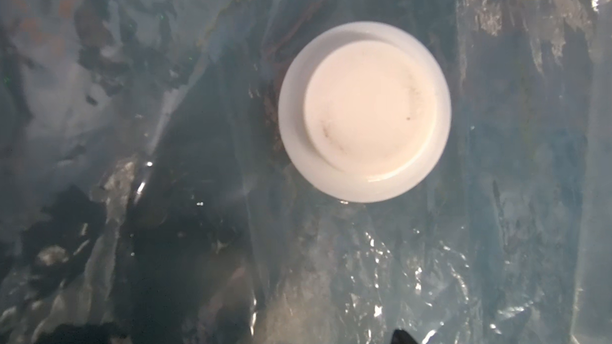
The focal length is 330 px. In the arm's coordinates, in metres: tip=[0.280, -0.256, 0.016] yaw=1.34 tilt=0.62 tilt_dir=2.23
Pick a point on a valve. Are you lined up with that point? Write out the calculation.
Valve: at (364, 112)
Going straight down, the gripper lands at: (254, 305)
Offset right in the picture ≈ 0.020 m
Offset up in the picture ≈ 0.054 m
Picture right, in the arm's axes = (cos(yaw), sin(yaw)) = (cos(1.34), sin(1.34)) = (0.229, 0.973)
Picture up, in the arm's axes = (-sin(yaw), cos(yaw)) = (-0.973, 0.229)
Move = offset right × picture right + offset up × picture up = 0.020 × (0.229, 0.973) + 0.054 × (-0.973, 0.229) = (-0.048, 0.032) m
New position = tip + move = (0.280, -0.256) + (-0.048, 0.032) = (0.232, -0.224) m
Length of the move = √((-0.048)² + 0.032²) = 0.058 m
Lined up (within 0.02 m)? 0.058 ≥ 0.02, so no
